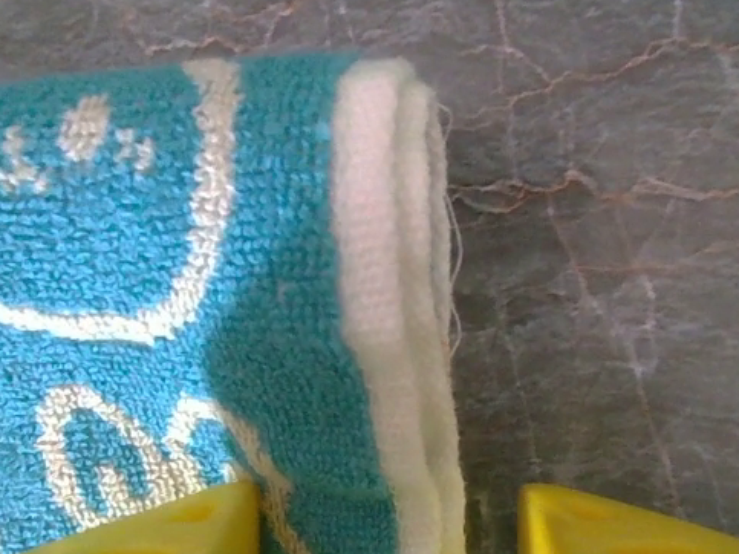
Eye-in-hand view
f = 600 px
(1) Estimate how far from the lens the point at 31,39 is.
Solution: 98 mm
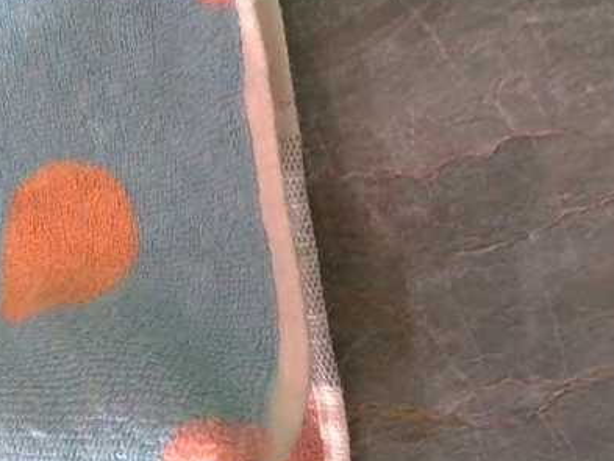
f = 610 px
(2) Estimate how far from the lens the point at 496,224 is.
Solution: 133 mm
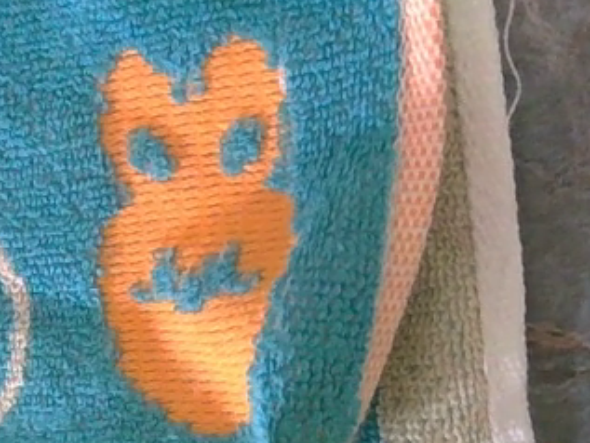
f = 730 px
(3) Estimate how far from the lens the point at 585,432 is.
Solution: 104 mm
